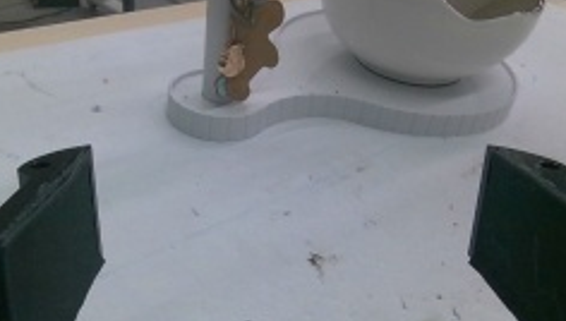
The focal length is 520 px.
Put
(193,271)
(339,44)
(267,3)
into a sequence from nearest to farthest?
(193,271) → (267,3) → (339,44)

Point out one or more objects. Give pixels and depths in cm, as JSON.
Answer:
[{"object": "thin post", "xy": [217, 17], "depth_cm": 26.3}]

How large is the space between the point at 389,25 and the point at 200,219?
0.518ft

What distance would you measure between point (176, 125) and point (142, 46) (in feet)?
0.352

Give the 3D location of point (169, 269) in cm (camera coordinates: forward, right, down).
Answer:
(20.1, -4.5, 4.3)

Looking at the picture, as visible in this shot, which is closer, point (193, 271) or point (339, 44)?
point (193, 271)

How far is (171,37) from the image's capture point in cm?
38.3

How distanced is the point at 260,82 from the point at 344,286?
148mm

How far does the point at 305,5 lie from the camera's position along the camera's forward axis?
0.466m

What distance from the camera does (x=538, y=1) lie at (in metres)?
0.324

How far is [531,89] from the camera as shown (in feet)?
1.319

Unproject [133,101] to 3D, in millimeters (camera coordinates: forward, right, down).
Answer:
(299, -88, -35)

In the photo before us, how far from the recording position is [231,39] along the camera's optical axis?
269 mm

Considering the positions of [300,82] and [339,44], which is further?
[339,44]

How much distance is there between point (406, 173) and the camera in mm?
283

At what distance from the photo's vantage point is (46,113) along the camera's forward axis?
276 mm

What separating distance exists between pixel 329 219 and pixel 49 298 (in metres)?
0.174

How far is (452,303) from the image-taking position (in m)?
0.212
